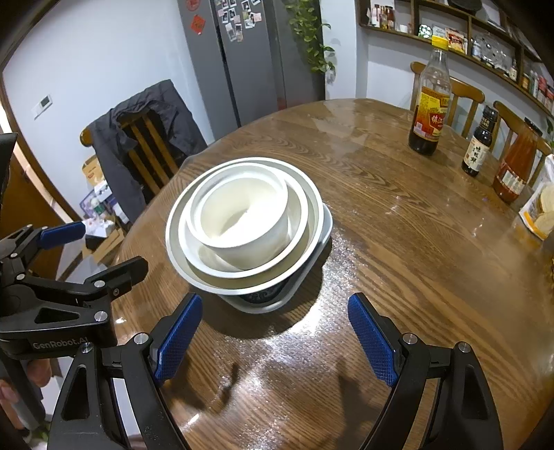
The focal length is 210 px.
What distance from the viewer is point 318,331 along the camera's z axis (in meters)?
0.180

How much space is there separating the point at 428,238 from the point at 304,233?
183 mm

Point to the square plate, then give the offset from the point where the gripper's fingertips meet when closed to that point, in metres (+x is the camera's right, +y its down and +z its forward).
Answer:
(274, 301), offset (-0.002, 0.020, 0.051)

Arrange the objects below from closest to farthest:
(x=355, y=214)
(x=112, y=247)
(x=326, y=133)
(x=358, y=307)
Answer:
1. (x=358, y=307)
2. (x=355, y=214)
3. (x=326, y=133)
4. (x=112, y=247)

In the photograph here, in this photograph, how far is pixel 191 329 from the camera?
95 millimetres

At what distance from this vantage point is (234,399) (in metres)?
0.148

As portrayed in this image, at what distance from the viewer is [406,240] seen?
8.84 inches

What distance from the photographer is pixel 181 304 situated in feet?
0.315

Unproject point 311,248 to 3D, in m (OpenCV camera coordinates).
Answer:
(0.026, 0.008, 0.152)

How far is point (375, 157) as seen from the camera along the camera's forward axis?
0.327 m

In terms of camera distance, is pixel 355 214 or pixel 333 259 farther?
pixel 355 214

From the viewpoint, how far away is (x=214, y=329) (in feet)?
0.624

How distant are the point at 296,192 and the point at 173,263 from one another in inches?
4.63

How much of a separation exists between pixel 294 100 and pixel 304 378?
137.0 cm

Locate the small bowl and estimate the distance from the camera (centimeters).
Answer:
(242, 215), 20.1 centimeters

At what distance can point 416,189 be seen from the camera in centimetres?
27.3

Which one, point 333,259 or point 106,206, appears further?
point 106,206

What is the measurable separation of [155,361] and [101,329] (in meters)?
0.034

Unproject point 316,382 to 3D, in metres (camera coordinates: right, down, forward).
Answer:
(0.036, 0.126, 0.152)
